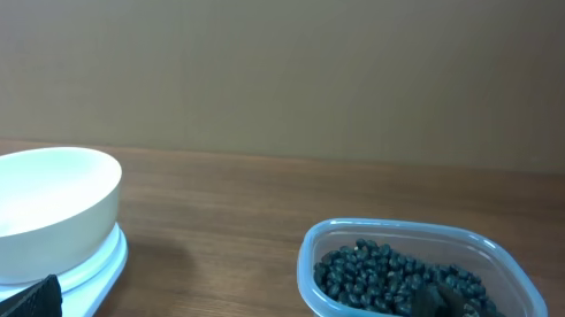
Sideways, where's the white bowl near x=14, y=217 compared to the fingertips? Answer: left 24.0 cm
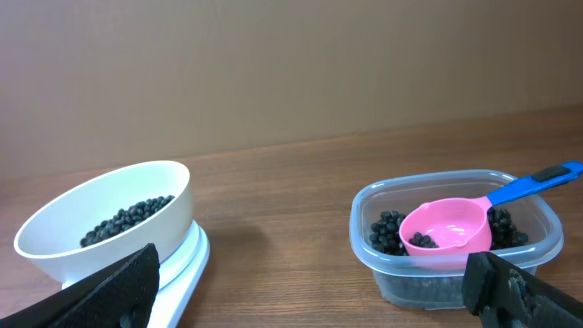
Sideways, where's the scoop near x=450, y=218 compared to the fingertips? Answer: right 11.8 cm
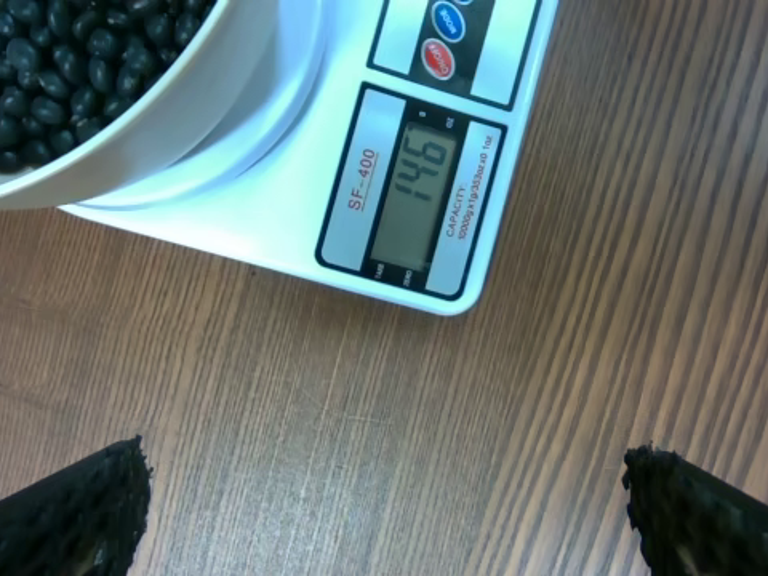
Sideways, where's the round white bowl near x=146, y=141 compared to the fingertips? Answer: left 5.6 cm
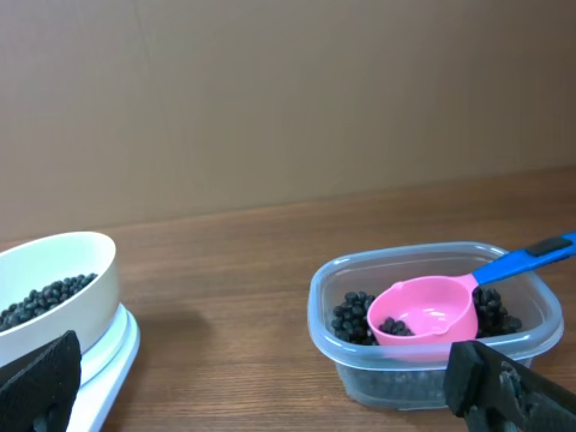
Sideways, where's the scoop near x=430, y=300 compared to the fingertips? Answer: right 11.8 cm
